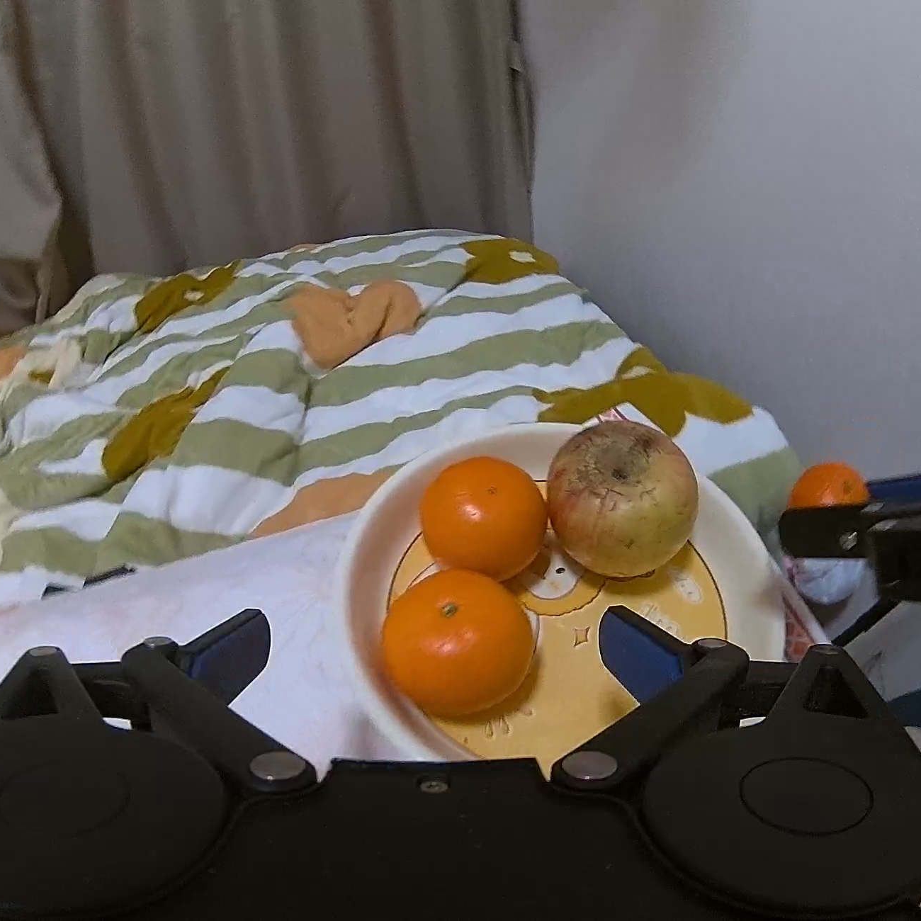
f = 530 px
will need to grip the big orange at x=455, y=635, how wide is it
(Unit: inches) ~2.2 inches.
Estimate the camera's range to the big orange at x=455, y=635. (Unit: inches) ~7.2 inches.
